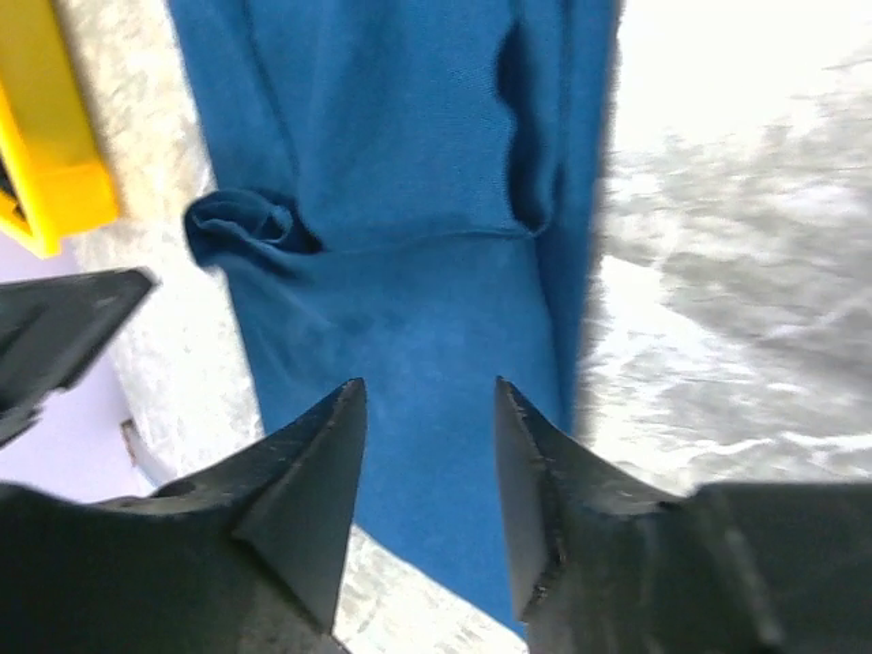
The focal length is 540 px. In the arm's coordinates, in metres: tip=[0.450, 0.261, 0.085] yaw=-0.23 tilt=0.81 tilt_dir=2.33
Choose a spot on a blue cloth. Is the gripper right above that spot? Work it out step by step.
Blue cloth: at (395, 221)
Going straight down, the gripper lands at: (537, 324)
Offset right in the picture: about -0.058 m
Offset up in the picture: about 0.028 m
Picture right, in the arm's axes = (cos(yaw), sin(yaw)) = (cos(-0.23), sin(-0.23)) = (0.974, -0.228)
Picture up, in the arm's axes = (-sin(yaw), cos(yaw)) = (0.228, 0.974)
Move = offset right * picture right + offset up * picture up = -0.058 * (0.974, -0.228) + 0.028 * (0.228, 0.974) = (-0.050, 0.040) m
Target = tip + move = (0.450, 0.261) + (-0.050, 0.040) = (0.400, 0.301) m
Length of the move = sqrt((-0.050)^2 + 0.040^2) = 0.064 m
Lined up (within 0.02 m)? 0.064 >= 0.02, so no
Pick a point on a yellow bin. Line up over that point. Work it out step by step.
Yellow bin: at (59, 176)
Going straight down, the gripper lands at: (537, 324)
Offset right in the picture: about -0.402 m
Offset up in the picture: about 0.003 m
Picture right, in the arm's axes = (cos(yaw), sin(yaw)) = (cos(-0.23), sin(-0.23)) = (0.974, -0.228)
Picture up, in the arm's axes = (-sin(yaw), cos(yaw)) = (0.228, 0.974)
Move = offset right * picture right + offset up * picture up = -0.402 * (0.974, -0.228) + 0.003 * (0.228, 0.974) = (-0.391, 0.095) m
Target = tip + move = (0.450, 0.261) + (-0.391, 0.095) = (0.059, 0.356) m
Length of the move = sqrt((-0.391)^2 + 0.095^2) = 0.402 m
Lined up before moving (within 0.02 m)? 0.402 >= 0.02, so no
